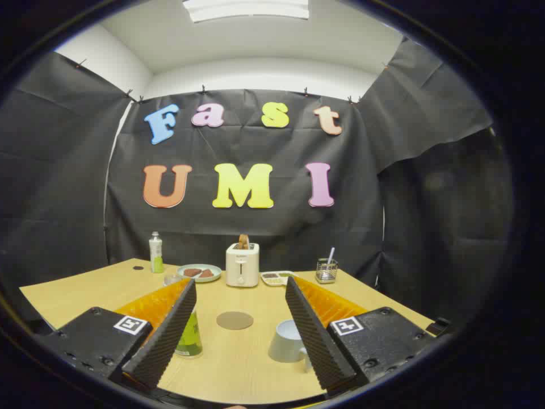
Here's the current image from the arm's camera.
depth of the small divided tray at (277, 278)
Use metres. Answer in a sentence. The range from the camera to the small divided tray at (277, 278) is 0.701 m.
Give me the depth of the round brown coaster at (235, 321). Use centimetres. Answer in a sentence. Relative to the camera, the round brown coaster at (235, 321) sits at a depth of 35.3 cm.
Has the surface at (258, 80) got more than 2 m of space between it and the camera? No
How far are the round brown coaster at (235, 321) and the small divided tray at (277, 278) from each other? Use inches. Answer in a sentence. Between the round brown coaster at (235, 321) and the small divided tray at (277, 278), the distance is 14.3 in.
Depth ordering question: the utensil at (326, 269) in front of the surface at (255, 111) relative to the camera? Yes
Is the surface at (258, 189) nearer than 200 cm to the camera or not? Yes
